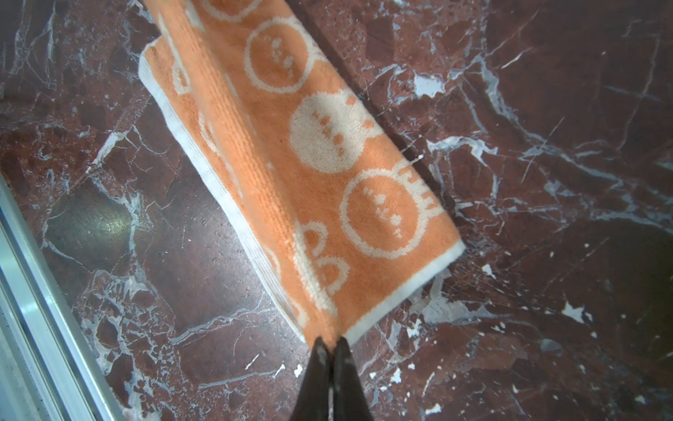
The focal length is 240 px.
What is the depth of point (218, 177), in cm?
18.3
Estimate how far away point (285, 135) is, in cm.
15.0
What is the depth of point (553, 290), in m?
0.142
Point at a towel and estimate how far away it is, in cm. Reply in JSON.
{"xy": [347, 231], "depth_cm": 14.4}
